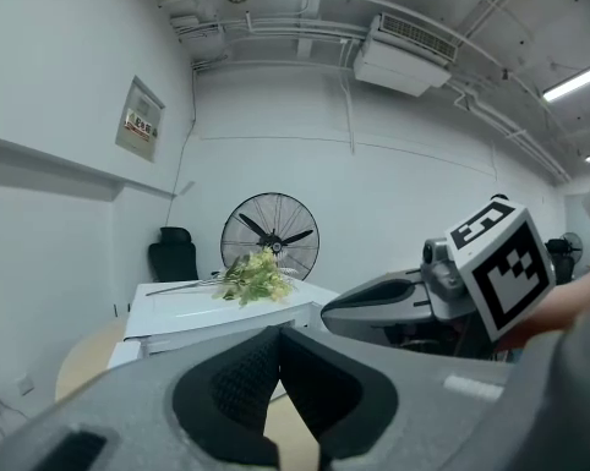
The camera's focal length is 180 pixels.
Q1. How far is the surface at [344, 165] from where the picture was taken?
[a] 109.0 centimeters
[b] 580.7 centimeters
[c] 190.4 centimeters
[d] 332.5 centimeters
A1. c

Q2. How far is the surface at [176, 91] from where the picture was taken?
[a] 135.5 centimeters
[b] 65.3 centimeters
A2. a

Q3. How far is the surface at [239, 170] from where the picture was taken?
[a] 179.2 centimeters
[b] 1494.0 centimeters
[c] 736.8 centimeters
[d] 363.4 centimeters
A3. a

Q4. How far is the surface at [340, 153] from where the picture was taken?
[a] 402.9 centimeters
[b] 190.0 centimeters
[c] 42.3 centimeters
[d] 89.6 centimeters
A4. b

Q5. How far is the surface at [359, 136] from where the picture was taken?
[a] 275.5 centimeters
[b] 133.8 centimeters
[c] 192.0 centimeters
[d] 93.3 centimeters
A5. c

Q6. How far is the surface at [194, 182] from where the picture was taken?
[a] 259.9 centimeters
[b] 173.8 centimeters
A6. b

